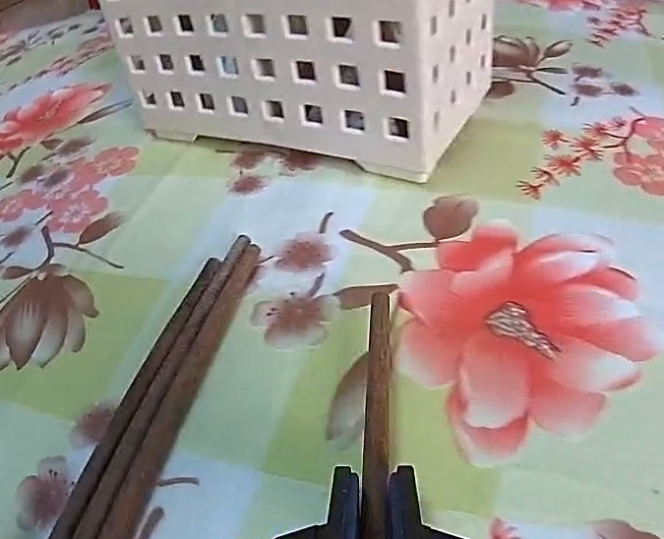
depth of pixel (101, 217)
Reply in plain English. The distance from the camera to pixel (101, 217) is 23.4 centimeters.
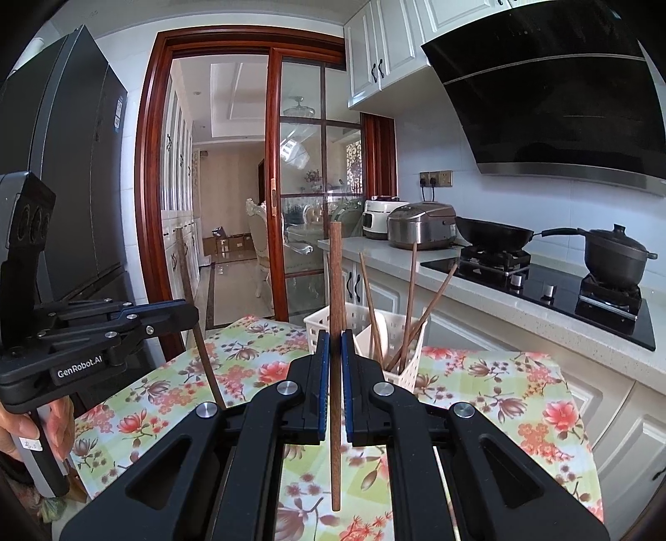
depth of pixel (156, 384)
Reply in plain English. The distance from the camera to pixel (156, 384) is 38.2 centimeters.
